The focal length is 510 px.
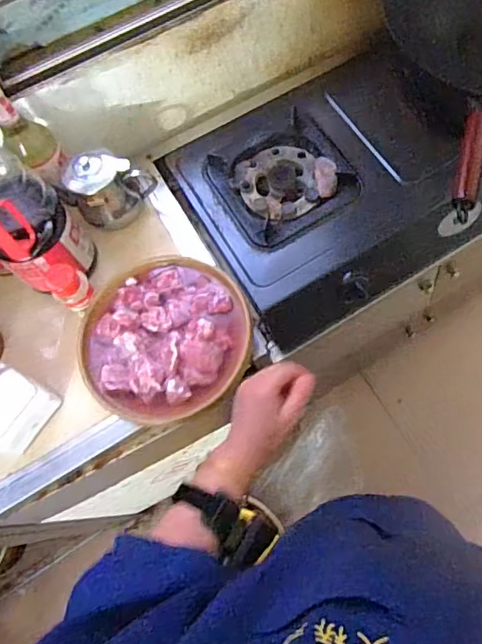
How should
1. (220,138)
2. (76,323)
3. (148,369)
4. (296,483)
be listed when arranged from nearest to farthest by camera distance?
(148,369), (76,323), (220,138), (296,483)

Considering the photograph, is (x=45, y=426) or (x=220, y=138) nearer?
(x=45, y=426)

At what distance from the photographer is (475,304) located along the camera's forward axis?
4.933ft

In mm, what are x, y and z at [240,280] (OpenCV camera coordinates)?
(1, -63, 761)

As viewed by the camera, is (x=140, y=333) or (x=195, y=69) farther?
(x=195, y=69)

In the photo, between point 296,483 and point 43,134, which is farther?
point 296,483

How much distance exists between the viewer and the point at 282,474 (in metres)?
1.377

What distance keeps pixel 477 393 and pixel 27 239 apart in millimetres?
1384

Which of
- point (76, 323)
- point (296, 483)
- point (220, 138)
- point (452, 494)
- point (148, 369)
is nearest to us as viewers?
point (148, 369)

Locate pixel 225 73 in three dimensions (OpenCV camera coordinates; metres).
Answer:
(-0.027, -0.435, 0.874)

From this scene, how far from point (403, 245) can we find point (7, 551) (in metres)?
1.191

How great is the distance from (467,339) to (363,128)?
3.097ft

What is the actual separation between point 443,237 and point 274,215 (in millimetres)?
281

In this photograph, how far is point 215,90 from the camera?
89.5 centimetres

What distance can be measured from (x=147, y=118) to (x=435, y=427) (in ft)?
3.838

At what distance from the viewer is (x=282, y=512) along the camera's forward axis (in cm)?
137.0

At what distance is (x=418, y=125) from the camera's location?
79.0cm

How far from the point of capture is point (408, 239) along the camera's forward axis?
0.803 metres

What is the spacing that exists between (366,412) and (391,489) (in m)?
0.242

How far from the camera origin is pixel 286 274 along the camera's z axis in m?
0.778

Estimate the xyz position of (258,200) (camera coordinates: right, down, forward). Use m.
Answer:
(0.029, -0.195, 0.811)

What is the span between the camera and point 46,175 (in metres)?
0.759

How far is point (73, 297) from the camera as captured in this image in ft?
2.339
